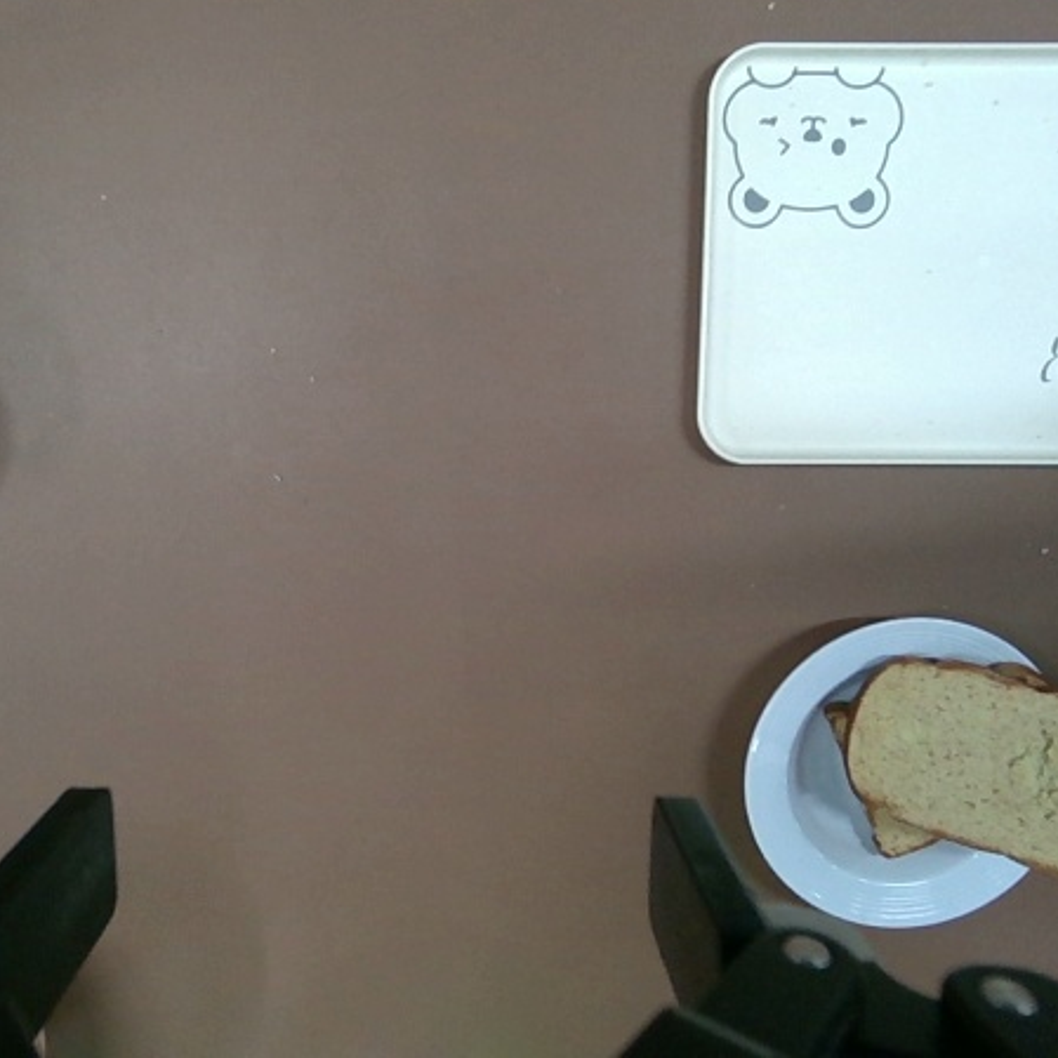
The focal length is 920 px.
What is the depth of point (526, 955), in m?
0.67
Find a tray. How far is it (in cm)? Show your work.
Location: (943, 279)
Endpoints: (942, 45), (942, 463)
Apparent span = 463 - 45 = 418 px
Actual span ≈ 26.9 cm
Distance from the camera = focal length · actual span / apparent span = 920 · 26.9 / 418 = 59.2 cm
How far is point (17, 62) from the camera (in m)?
0.59
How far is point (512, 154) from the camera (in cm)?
59.5
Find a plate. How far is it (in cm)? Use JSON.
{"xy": [814, 832], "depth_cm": 63.0}
